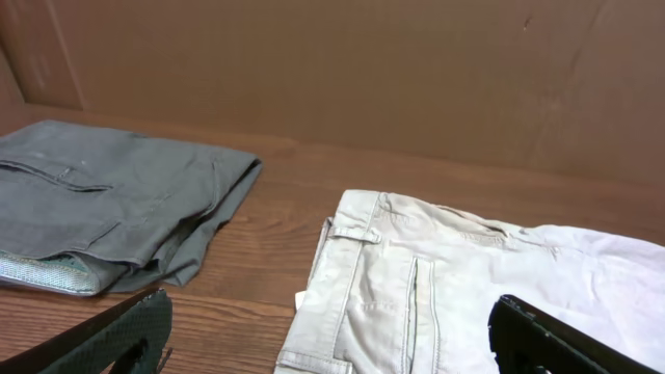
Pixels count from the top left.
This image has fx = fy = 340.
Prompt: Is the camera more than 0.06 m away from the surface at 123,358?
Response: Yes

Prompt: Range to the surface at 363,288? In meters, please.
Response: Approx. 0.291 m

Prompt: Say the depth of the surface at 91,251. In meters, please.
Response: Approx. 0.267 m

